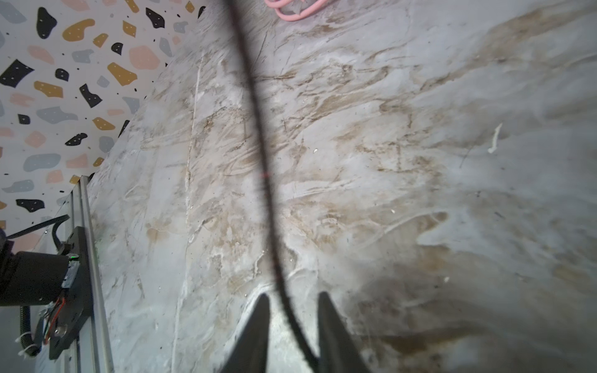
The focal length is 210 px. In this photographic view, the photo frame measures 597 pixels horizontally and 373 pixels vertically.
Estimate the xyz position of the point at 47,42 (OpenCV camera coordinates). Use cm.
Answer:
(-49.4, -26.7, 42.1)

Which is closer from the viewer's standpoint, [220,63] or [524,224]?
[524,224]

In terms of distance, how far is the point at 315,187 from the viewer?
0.162 metres

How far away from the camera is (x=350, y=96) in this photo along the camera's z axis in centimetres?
17.8

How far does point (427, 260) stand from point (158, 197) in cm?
30.7

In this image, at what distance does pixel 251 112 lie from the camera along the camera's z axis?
245 mm

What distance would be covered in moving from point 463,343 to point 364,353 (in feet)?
0.148

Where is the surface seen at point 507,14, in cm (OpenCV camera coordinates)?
(13.9, -10.4, 13.6)

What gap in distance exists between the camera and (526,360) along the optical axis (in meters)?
0.083

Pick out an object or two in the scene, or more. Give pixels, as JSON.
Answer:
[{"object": "cable", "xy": [258, 129]}]

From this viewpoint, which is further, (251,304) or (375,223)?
(251,304)

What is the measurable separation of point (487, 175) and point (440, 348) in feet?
0.276

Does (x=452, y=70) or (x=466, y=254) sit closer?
(x=466, y=254)

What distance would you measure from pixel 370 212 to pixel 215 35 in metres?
0.441

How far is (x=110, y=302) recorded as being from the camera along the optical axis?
250 millimetres

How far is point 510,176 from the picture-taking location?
0.106 metres

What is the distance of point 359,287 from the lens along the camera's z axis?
12.2 cm

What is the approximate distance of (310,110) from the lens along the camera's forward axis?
0.196 metres
